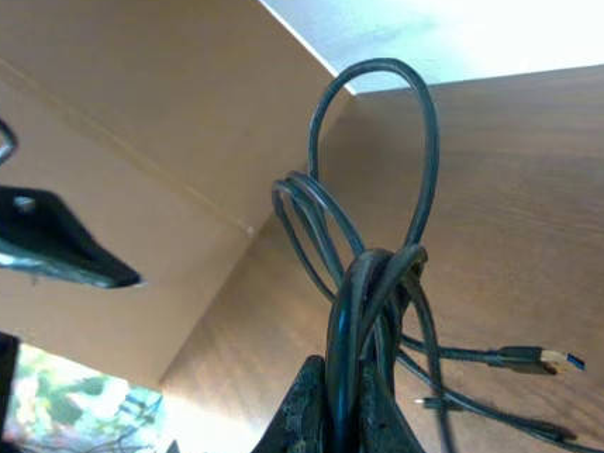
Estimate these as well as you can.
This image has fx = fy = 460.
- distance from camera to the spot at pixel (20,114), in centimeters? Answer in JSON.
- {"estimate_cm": 85.4}
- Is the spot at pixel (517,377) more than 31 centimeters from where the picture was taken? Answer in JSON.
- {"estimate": true}
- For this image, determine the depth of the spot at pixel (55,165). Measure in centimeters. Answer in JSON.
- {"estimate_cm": 89.1}
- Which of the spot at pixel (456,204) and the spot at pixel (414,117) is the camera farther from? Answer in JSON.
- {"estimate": "spot at pixel (414,117)"}
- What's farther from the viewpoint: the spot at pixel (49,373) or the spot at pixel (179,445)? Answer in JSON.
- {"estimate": "spot at pixel (49,373)"}
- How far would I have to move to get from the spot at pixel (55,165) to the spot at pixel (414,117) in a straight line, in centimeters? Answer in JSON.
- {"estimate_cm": 67.3}
